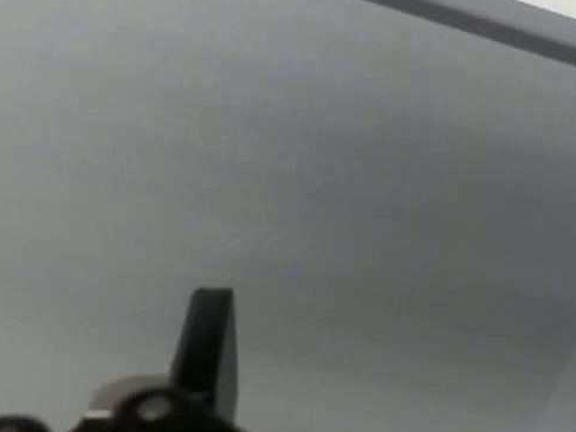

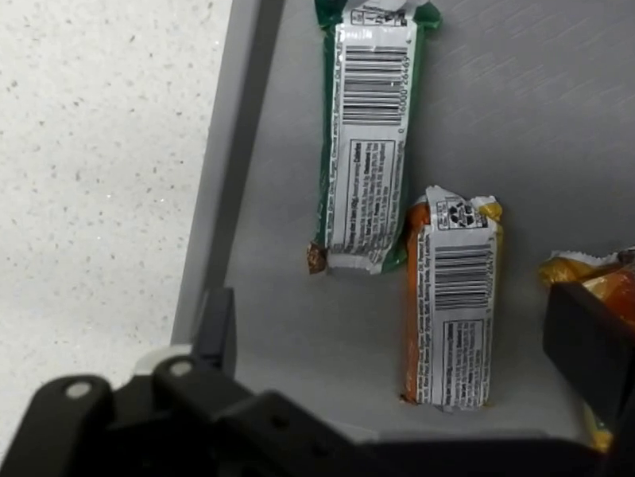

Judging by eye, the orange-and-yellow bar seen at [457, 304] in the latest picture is 276 mm from the camera.
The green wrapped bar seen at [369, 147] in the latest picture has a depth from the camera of 265 mm.
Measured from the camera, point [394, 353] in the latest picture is 320 mm away.
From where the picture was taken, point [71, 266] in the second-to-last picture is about 434 mm away.
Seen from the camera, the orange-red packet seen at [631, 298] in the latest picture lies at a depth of 274 mm.
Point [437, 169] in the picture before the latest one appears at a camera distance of 417 mm.
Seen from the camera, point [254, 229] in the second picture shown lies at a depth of 295 mm.
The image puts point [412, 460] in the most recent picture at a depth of 90 mm.
